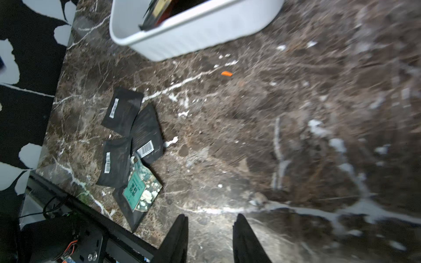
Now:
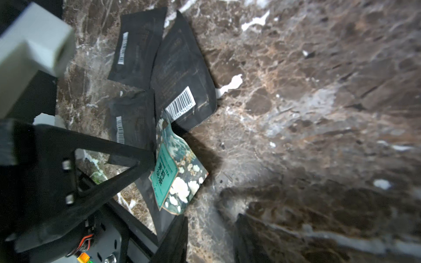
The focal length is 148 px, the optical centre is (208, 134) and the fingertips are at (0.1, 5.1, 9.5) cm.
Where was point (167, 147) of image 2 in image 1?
[138, 173]
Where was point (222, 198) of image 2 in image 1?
[166, 199]
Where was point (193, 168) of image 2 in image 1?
[154, 184]
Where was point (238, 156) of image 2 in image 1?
[174, 176]
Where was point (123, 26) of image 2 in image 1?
[115, 94]
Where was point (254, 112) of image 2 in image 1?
[182, 155]
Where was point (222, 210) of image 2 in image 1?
[166, 206]
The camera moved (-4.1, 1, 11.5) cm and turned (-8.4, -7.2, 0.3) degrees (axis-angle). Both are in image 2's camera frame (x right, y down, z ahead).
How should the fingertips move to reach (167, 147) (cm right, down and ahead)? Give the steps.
Same point in image 1: (138, 173)
Lens distortion: small
With the camera's turn undone = (138, 173) rotated by (8.4, 7.2, -0.3) degrees = (161, 149)
Disparity in x = 161 - 167 = -6 px, too small to triangulate
Estimated depth: about 13.0 cm
Right of the camera: about -3.5 cm
Down from the camera: about 1.0 cm
Offset = (right, down, depth) - fingertips = (-3.5, 1.0, 13.0) - (0.1, 5.1, 9.5) = (-3.6, -4.1, 3.5) cm
If I closed now, would that point be between the fingertips? no
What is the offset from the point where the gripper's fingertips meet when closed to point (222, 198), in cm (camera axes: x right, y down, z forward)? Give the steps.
Same point in image 1: (166, 199)
Lens distortion: small
With the camera's turn undone = (166, 199) rotated by (8.4, 7.2, -0.3) degrees = (187, 173)
Disparity in x = 187 - 222 = -35 px
Pixels from centre = 187 - 208 = -21 px
Depth = (focal length * move right - pixels from centre * move ahead) / disparity = (148 * (-4.1) - (-21) * 11.5) / (-35) = (-606.8 - (-241.5)) / (-35) = -365.3 / (-35) = 10.4 cm
Right of the camera: about 1.0 cm
Down from the camera: about 4.1 cm
Offset = (right, down, depth) - fingertips = (1.0, 4.1, 10.4) - (0.1, 5.1, 9.5) = (0.9, -1.0, 0.9) cm
If I closed now, would that point be between the fingertips? maybe
